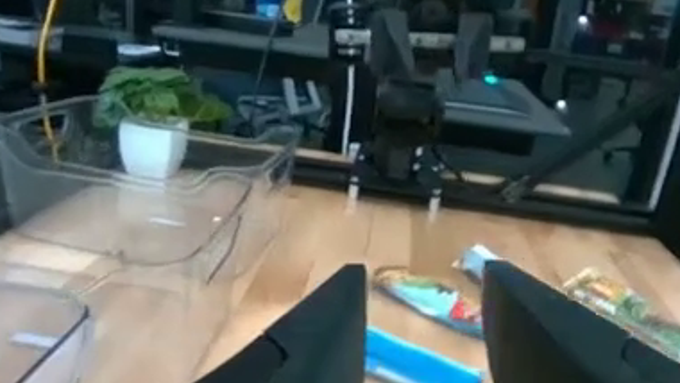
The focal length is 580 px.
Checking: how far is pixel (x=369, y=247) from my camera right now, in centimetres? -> about 61.8 cm
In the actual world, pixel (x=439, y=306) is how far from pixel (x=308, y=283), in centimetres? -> about 11.9 cm
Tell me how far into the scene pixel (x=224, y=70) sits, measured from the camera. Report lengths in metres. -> about 1.100 m
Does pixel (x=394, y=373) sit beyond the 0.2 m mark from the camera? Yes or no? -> yes
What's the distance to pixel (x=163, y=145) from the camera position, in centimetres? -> about 72.1 cm
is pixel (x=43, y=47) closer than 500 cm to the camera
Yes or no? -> yes
